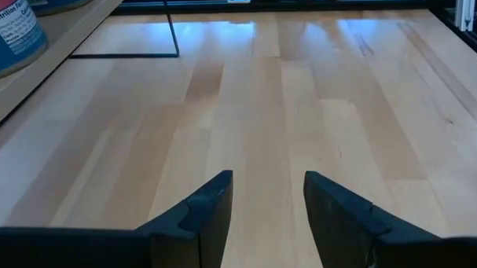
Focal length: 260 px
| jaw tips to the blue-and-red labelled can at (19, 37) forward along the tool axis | 2.8 in |
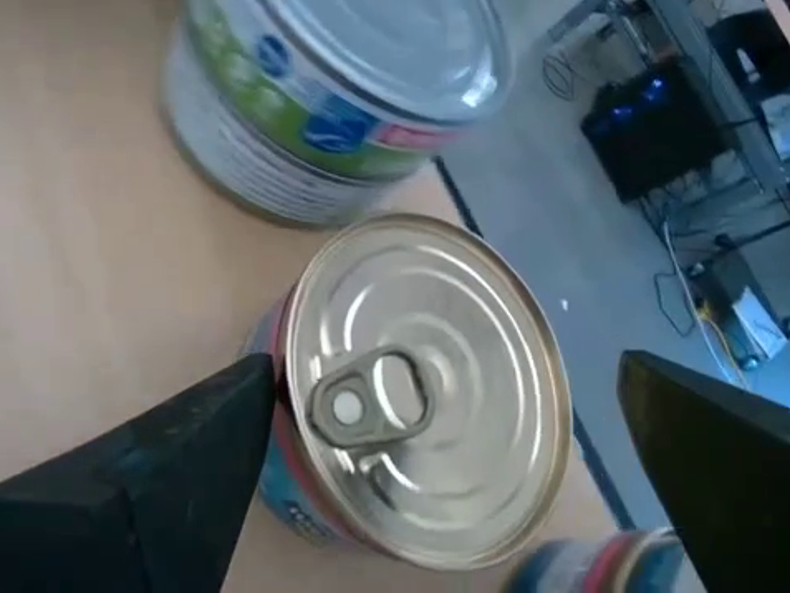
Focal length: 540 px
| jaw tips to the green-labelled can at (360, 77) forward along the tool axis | 1.4 in |
